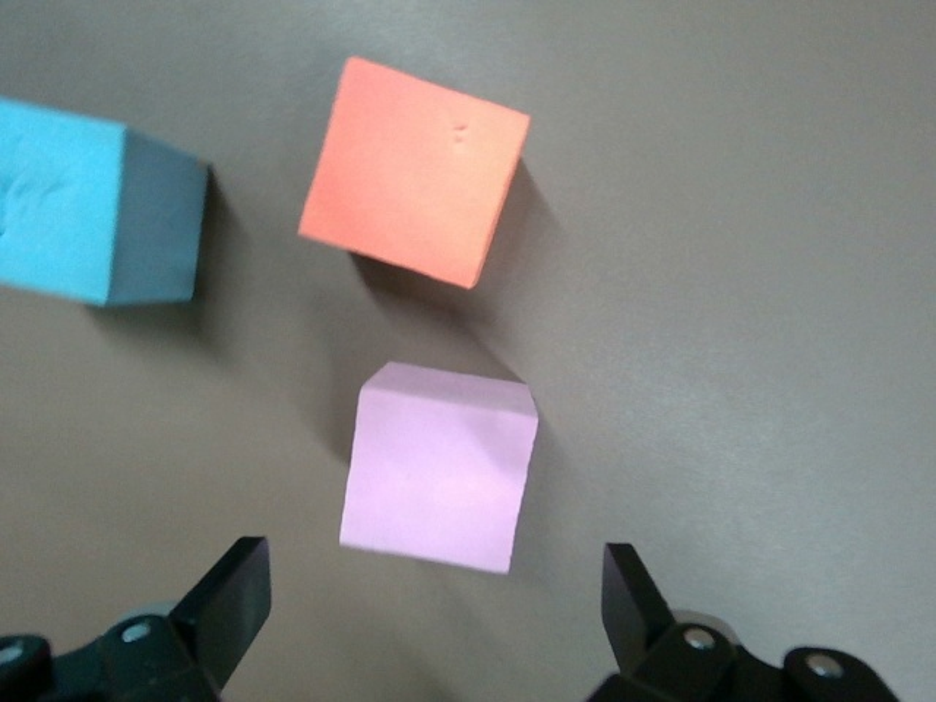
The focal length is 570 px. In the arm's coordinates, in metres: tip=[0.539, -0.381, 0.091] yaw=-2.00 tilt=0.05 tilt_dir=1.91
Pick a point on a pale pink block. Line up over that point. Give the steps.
Pale pink block: at (440, 467)
Spot straight below the gripper: (447, 518)
Offset right in the picture ≈ -0.002 m
Offset up in the picture ≈ 0.019 m
Picture right, in the arm's axes = (cos(yaw), sin(yaw)) = (cos(-2.00), sin(-2.00)) = (-0.416, -0.909)
Picture up, in the arm's axes = (-sin(yaw), cos(yaw)) = (0.909, -0.416)
Move = offset right × picture right + offset up × picture up = -0.002 × (-0.416, -0.909) + 0.019 × (0.909, -0.416) = (0.018, -0.006) m
Target = tip + move = (0.539, -0.381) + (0.018, -0.006) = (0.557, -0.387) m
Distance to move = √(0.018² + (-0.006)²) = 0.019 m
Lined up already (within 0.02 m)? 0.019 < 0.02, so yes
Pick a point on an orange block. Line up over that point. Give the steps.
Orange block: at (413, 170)
Spot straight below the gripper: (447, 518)
Offset right in the picture ≈ -0.008 m
Offset up in the picture ≈ 0.119 m
Picture right, in the arm's axes = (cos(yaw), sin(yaw)) = (cos(-2.00), sin(-2.00)) = (-0.416, -0.909)
Picture up, in the arm's axes = (-sin(yaw), cos(yaw)) = (0.909, -0.416)
Move = offset right × picture right + offset up × picture up = -0.008 × (-0.416, -0.909) + 0.119 × (0.909, -0.416) = (0.111, -0.042) m
Target = tip + move = (0.539, -0.381) + (0.111, -0.042) = (0.650, -0.423) m
Distance to move = √(0.111² + (-0.042)²) = 0.119 m
Lined up already (within 0.02 m)? 0.119 ≥ 0.02, so no
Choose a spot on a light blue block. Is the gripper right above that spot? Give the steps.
Light blue block: at (89, 204)
Spot straight below the gripper: (447, 518)
Offset right in the picture ≈ -0.121 m
Offset up in the picture ≈ 0.112 m
Picture right, in the arm's axes = (cos(yaw), sin(yaw)) = (cos(-2.00), sin(-2.00)) = (-0.416, -0.909)
Picture up, in the arm's axes = (-sin(yaw), cos(yaw)) = (0.909, -0.416)
Move = offset right × picture right + offset up × picture up = -0.121 × (-0.416, -0.909) + 0.112 × (0.909, -0.416) = (0.152, 0.063) m
Target = tip + move = (0.539, -0.381) + (0.152, 0.063) = (0.691, -0.318) m
Distance to move = √(0.152² + 0.063²) = 0.165 m
Lined up (within 0.02 m)? 0.165 ≥ 0.02, so no
